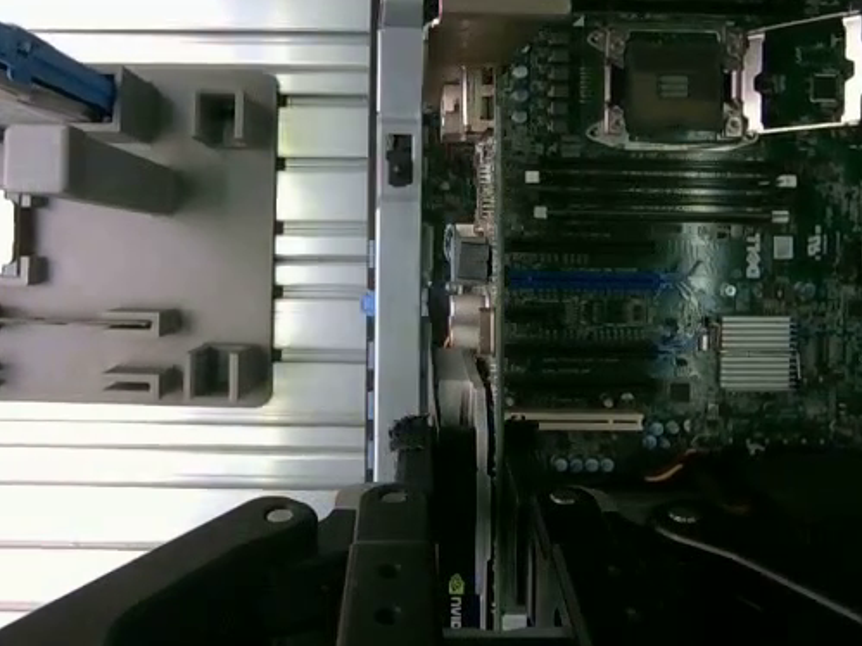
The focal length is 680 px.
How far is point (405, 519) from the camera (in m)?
0.100
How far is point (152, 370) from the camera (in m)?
0.404
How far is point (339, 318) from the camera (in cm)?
42.3
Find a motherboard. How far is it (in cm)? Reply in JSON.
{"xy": [695, 187], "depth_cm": 40.4}
